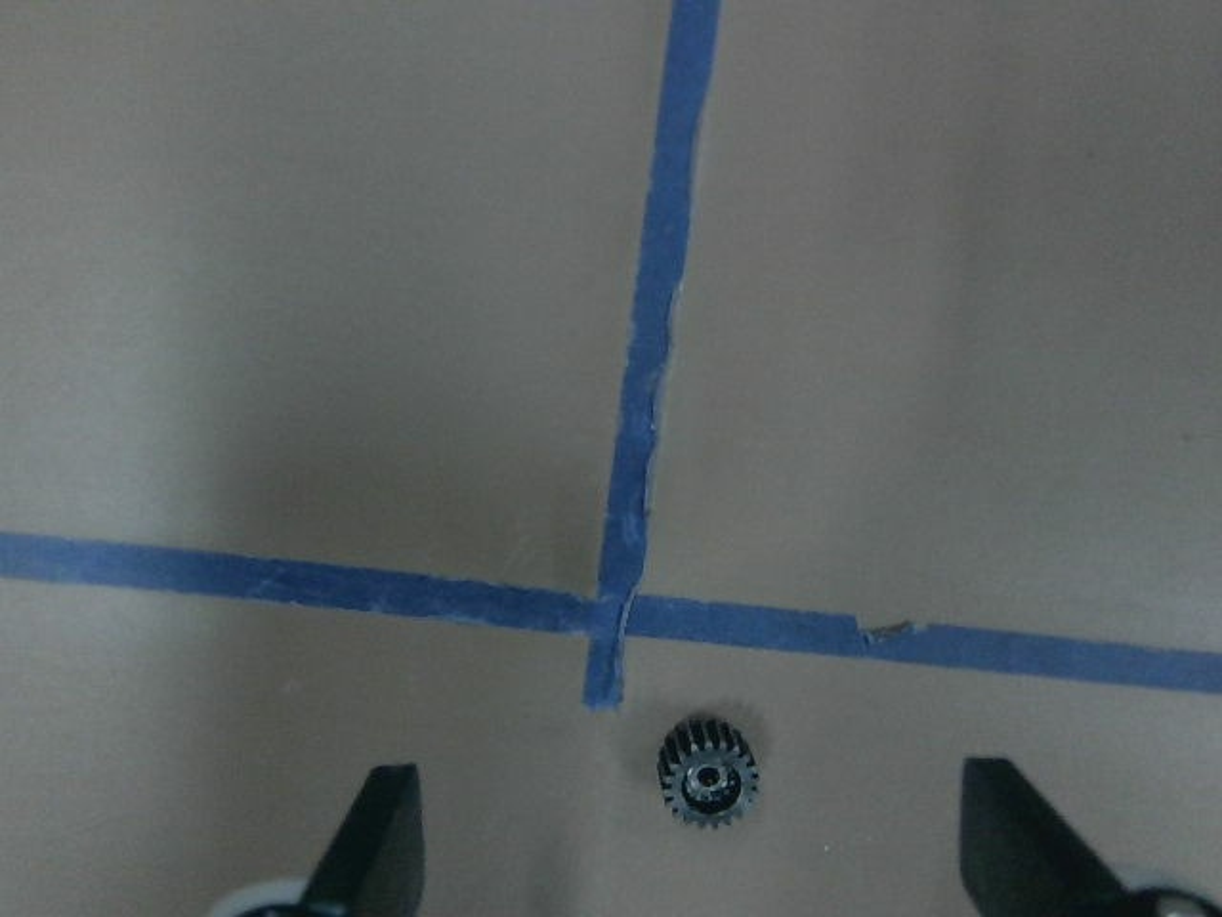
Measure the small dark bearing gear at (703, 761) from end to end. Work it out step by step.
Actual span ≈ 2.4 cm
Edges: (689, 718), (724, 823)
Span in pixels = √((724 − 689)² + (823 − 718)²) = 111 px
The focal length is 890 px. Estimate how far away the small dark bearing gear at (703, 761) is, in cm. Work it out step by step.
Depth = focal length × actual span / span in pixels = 890 × 2.4 / 111 = 19.2 cm
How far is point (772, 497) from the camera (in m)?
0.20
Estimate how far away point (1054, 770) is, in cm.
21.0
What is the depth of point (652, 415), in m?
0.20
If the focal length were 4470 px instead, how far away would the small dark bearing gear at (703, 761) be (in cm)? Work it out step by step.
Depth = focal length × actual span / span in pixels = 4470 × 2.4 / 111 = 96.6 cm
